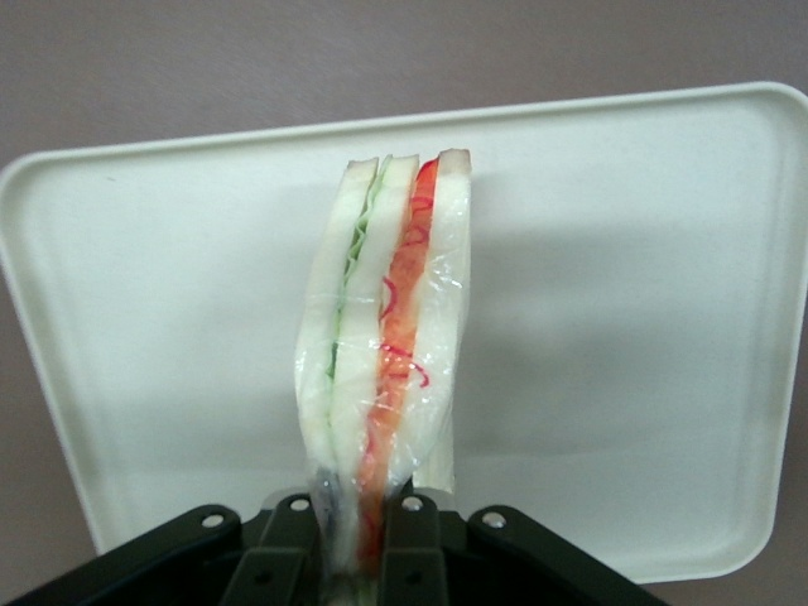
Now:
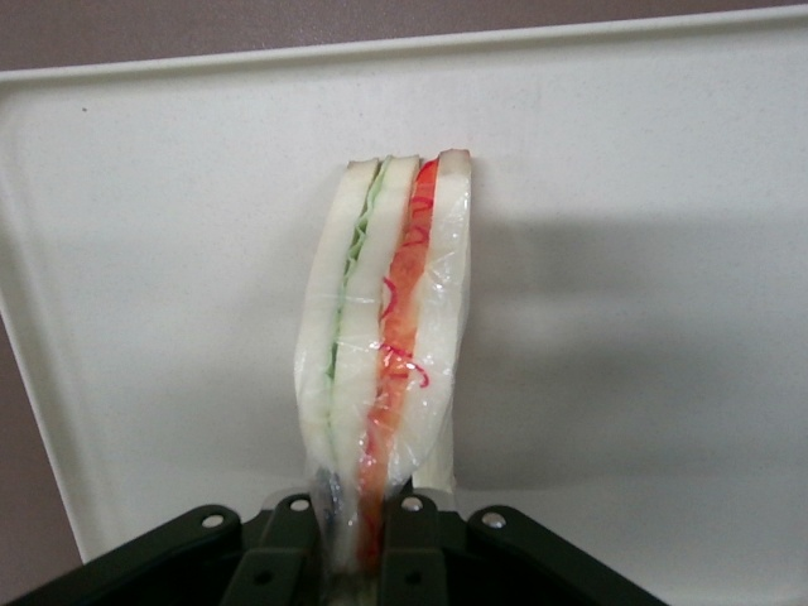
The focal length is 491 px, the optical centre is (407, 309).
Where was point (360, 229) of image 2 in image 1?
moved
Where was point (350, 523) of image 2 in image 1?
moved
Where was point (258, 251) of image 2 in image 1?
[267, 292]
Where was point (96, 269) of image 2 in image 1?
[120, 315]
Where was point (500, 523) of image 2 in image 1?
on the gripper
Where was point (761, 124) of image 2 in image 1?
[661, 175]
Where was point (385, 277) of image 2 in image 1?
moved
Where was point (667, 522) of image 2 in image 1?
[620, 496]
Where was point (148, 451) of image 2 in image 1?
[167, 476]
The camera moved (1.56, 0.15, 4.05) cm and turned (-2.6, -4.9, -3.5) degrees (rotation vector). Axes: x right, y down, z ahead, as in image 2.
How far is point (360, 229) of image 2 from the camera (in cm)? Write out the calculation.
Same point in image 1: it moved, so can't triangulate
Estimated depth ≈ 15.7 cm
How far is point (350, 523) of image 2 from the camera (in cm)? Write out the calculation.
Same point in image 1: it moved, so can't triangulate
Estimated depth ≈ 12.2 cm
